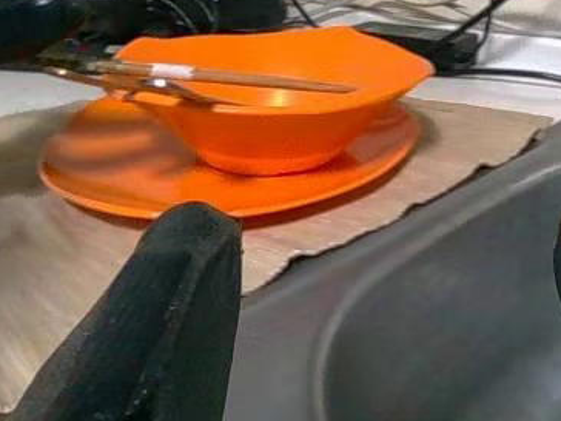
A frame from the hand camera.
real distance the point at (191, 39) to the point at (8, 301):
9.3 inches
real distance the point at (378, 330) to the point at (301, 250):
2.0 inches
real distance the point at (557, 133) to the point at (473, 33):
8.1 inches
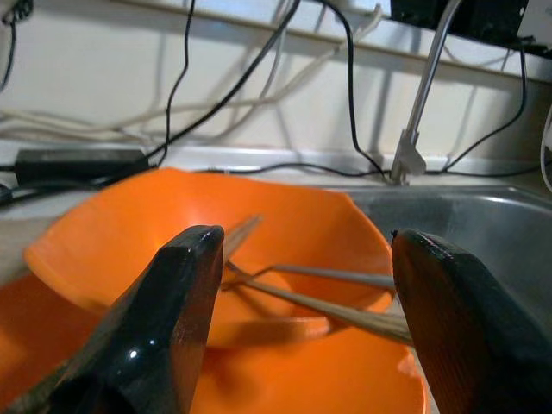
real distance the point at (272, 161) to the point at (159, 116):
6.9 inches
real distance the point at (271, 266) to the point at (470, 204):
18.7 inches
real distance the point at (406, 181) to the point at (191, 18):
15.6 inches
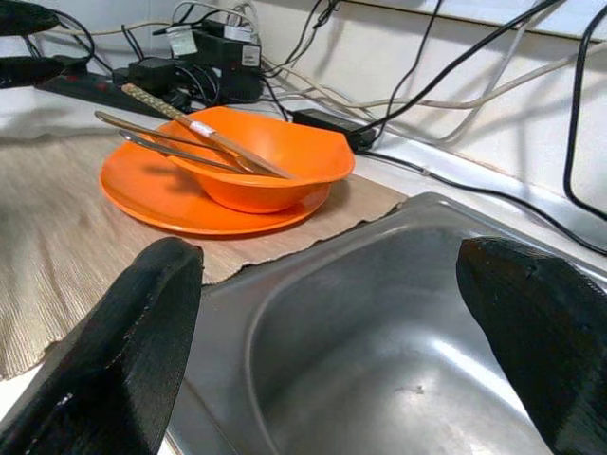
real distance the point at (343, 54) to the point at (58, 248):
20.4 inches
real distance the point at (135, 371) to the point at (180, 315):
0.8 inches
real distance the point at (291, 52) to the point at (291, 25):
1.8 inches
